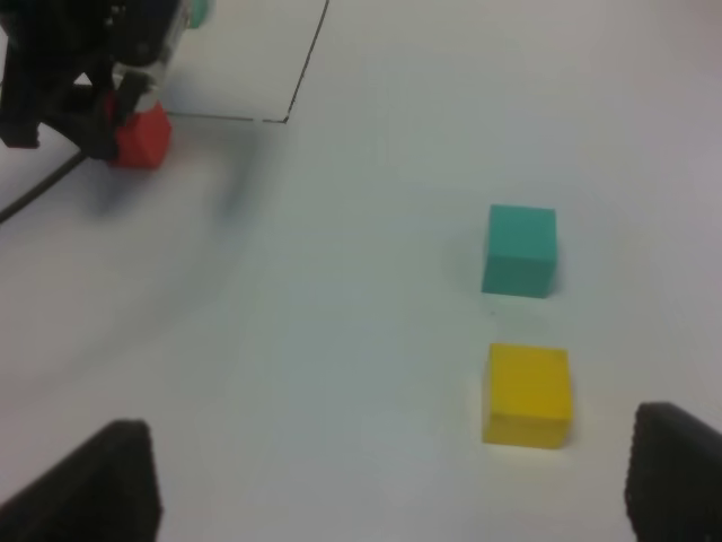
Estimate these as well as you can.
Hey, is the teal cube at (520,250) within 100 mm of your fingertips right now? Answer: no
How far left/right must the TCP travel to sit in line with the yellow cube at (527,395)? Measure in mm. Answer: The TCP must translate sideways to align with the yellow cube at (527,395), by 86 mm right.
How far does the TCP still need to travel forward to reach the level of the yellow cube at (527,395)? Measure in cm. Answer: The along-axis distance from the fingertips to the yellow cube at (527,395) works out to 19.3 cm.
